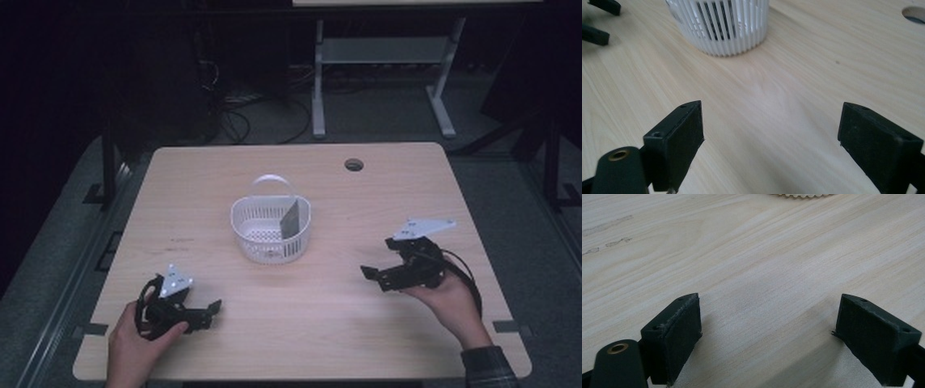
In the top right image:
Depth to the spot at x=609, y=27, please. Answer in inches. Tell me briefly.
Depth: 12.0 in.
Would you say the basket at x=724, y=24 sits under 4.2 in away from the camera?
no
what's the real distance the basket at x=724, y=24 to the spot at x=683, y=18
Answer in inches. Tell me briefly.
Straight line: 1.9 in.
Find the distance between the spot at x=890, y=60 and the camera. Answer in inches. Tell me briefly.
That's 9.1 in.
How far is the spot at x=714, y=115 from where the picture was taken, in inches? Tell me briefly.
Maybe 8.0 in.
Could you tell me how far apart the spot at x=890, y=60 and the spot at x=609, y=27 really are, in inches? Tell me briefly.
roughly 17.6 in
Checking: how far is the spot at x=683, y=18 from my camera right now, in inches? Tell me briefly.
The spot at x=683, y=18 sits about 8.1 in away.
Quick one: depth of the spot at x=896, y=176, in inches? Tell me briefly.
I'd estimate 2.6 in.
